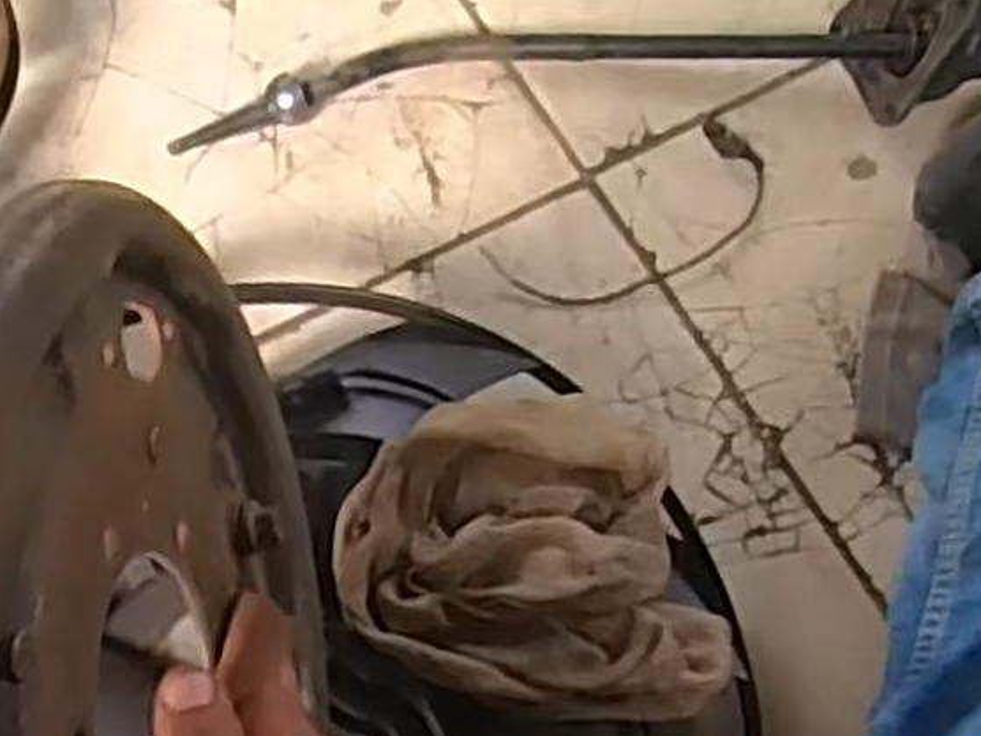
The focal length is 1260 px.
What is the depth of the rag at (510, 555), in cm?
58.9
